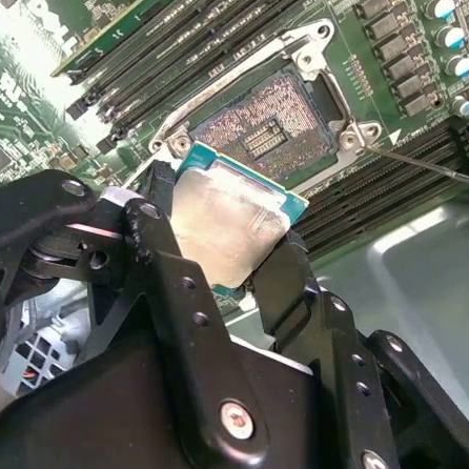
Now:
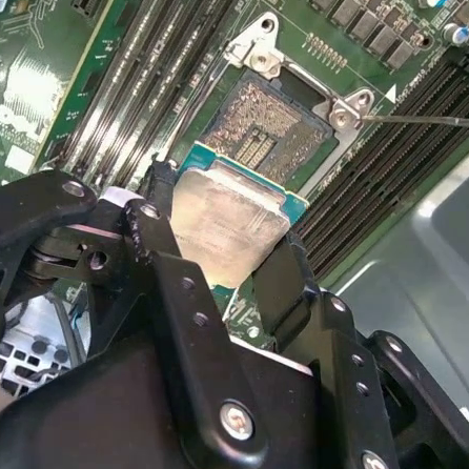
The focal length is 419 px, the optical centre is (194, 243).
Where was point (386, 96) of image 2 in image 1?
[389, 136]
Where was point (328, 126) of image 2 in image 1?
[336, 143]
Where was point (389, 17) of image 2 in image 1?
[420, 69]
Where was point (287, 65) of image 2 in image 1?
[325, 74]
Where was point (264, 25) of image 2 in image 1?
[320, 30]
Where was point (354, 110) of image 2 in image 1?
[362, 138]
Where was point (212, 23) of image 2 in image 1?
[279, 8]
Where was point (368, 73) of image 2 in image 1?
[384, 110]
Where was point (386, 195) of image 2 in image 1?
[355, 222]
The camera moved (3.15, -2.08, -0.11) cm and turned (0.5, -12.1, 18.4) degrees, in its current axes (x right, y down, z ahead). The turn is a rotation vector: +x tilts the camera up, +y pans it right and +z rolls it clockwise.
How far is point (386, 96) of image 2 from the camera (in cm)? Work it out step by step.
Same point in image 1: (389, 136)
Lens distortion: small
Corrected for the turn = (389, 136) rotated by (-0.5, 12.1, -18.4) degrees = (456, 49)
Shift in x = 456 − 386 = 70 px
Pixels from centre = 456 − 194 = 262 px
Depth = (focal length × move right − pixels from centre × move ahead) / shift = (419 × 3.15 − 262 × (-0.11)) / 70 = (1319.85 − (-28.82)) / 70 = 1348.67 / 70 = 19.3 cm
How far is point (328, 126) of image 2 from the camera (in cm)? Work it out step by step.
Same point in image 1: (336, 143)
Lens distortion: small
Corrected for the turn = (336, 143) rotated by (-0.5, 12.1, -18.4) degrees = (398, 80)
Shift in x = 398 − 328 = 70 px
Pixels from centre = 398 − 194 = 204 px
Depth = (focal length × move right − pixels from centre × move ahead) / shift = (419 × 3.15 − 204 × (-0.11)) / 70 = (1319.85 − (-22.44)) / 70 = 1342.29 / 70 = 19.2 cm
